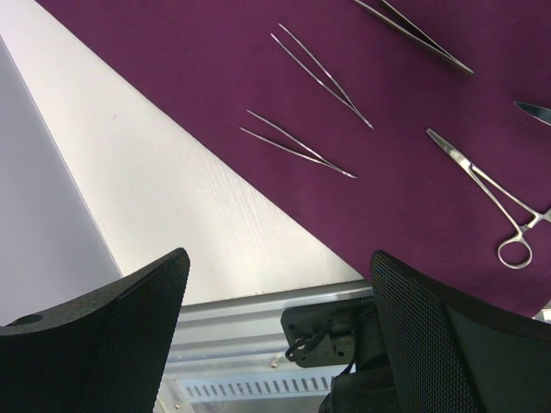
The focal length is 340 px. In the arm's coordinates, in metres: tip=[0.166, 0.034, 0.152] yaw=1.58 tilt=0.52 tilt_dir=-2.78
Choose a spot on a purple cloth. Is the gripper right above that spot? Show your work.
Purple cloth: pixel (205, 59)
Going straight down, the gripper lands at: (313, 173)
Gap right in the image ≈ -0.087 m
Gap up in the image ≈ 0.087 m
Image right, in the arm's axes = (cos(yaw), sin(yaw)) = (cos(1.58), sin(1.58)) = (-0.009, 1.000)
Image up, in the arm's axes = (-sin(yaw), cos(yaw)) = (-1.000, -0.009)
Move = gap right * image right + gap up * image up = -0.087 * (-0.009, 1.000) + 0.087 * (-1.000, -0.009) = (-0.086, -0.088) m
New position = tip + move = (0.166, 0.034) + (-0.086, -0.088) = (0.080, -0.054) m
Length of the move = sqrt((-0.086)^2 + (-0.088)^2) = 0.123 m
Lined up (within 0.02 m)? 0.123 >= 0.02, so no
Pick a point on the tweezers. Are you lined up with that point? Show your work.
Tweezers: pixel (405, 26)
Going straight down, the gripper lands at: (313, 173)
Gap right in the image ≈ 0.059 m
Gap up in the image ≈ 0.107 m
Image right, in the arm's axes = (cos(yaw), sin(yaw)) = (cos(1.58), sin(1.58)) = (-0.009, 1.000)
Image up, in the arm's axes = (-sin(yaw), cos(yaw)) = (-1.000, -0.009)
Move = gap right * image right + gap up * image up = 0.059 * (-0.009, 1.000) + 0.107 * (-1.000, -0.009) = (-0.108, 0.058) m
New position = tip + move = (0.166, 0.034) + (-0.108, 0.058) = (0.058, 0.092) m
Length of the move = sqrt((-0.108)^2 + 0.058^2) = 0.123 m
Lined up (within 0.02 m)? 0.123 >= 0.02, so no
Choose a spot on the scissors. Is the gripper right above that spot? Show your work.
Scissors: pixel (475, 172)
Going straight down, the gripper lands at: (313, 173)
Gap right in the image ≈ 0.123 m
Gap up in the image ≈ 0.007 m
Image right, in the arm's axes = (cos(yaw), sin(yaw)) = (cos(1.58), sin(1.58)) = (-0.009, 1.000)
Image up, in the arm's axes = (-sin(yaw), cos(yaw)) = (-1.000, -0.009)
Move = gap right * image right + gap up * image up = 0.123 * (-0.009, 1.000) + 0.007 * (-1.000, -0.009) = (-0.008, 0.123) m
New position = tip + move = (0.166, 0.034) + (-0.008, 0.123) = (0.158, 0.157) m
Length of the move = sqrt((-0.008)^2 + 0.123^2) = 0.123 m
Lined up (within 0.02 m)? 0.123 >= 0.02, so no
